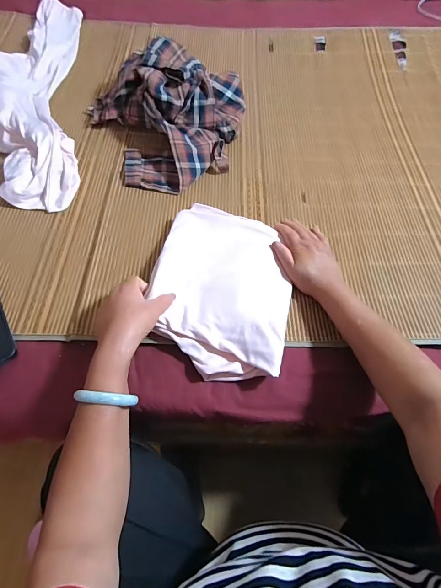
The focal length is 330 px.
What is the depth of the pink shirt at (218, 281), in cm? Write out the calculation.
Edges: (214, 207), (214, 381)
Real size ≈ 27.9 cm
Size in pixels = 381 - 207 = 174 px
Distance from the camera = focal length * real size / size in pixels = 330 * 27.9 / 174 = 52.9 cm
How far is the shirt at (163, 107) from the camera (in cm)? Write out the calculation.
Edges: (86, 111), (244, 111)
Real size ≈ 33.1 cm
Size in pixels = 244 - 86 = 158 px
Distance from the camera = focal length * real size / size in pixels = 330 * 33.1 / 158 = 69.1 cm
